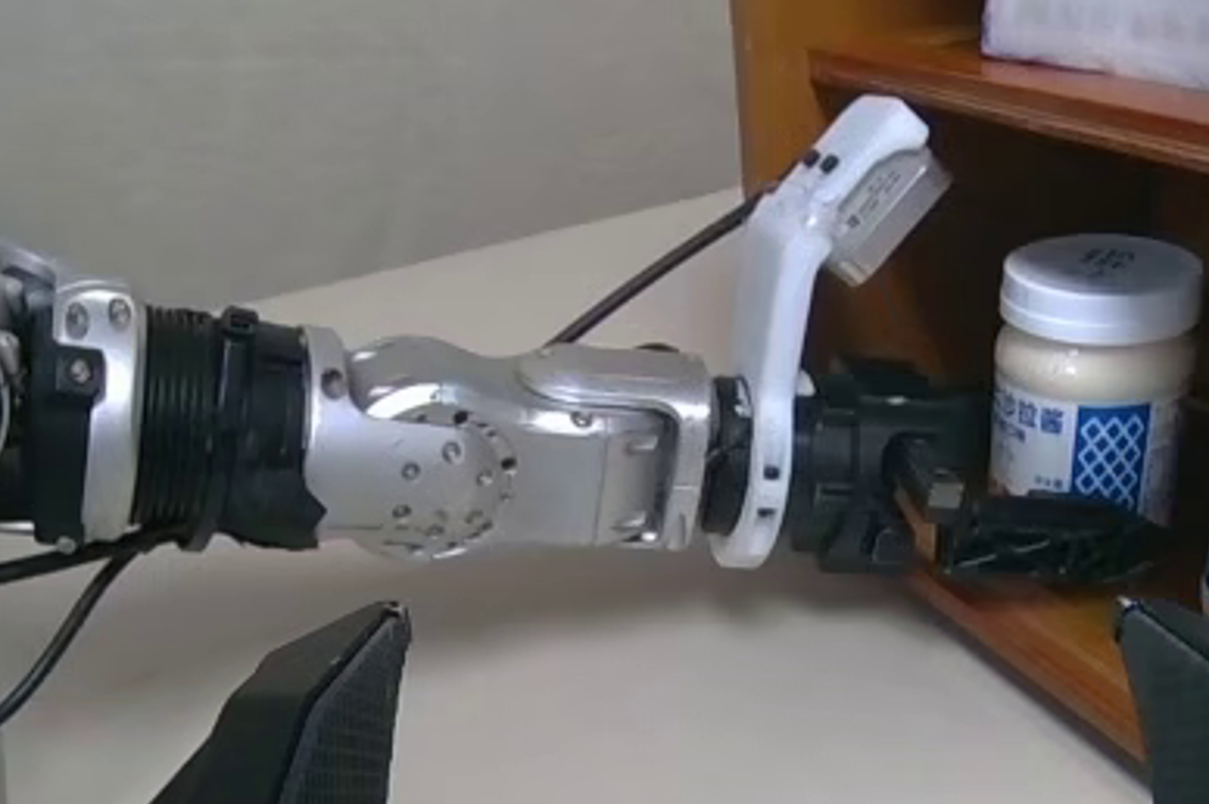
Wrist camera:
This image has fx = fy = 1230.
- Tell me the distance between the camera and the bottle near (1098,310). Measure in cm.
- 32 centimetres
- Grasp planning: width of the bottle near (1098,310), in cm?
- 5 centimetres
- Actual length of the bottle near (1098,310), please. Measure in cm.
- 7 centimetres
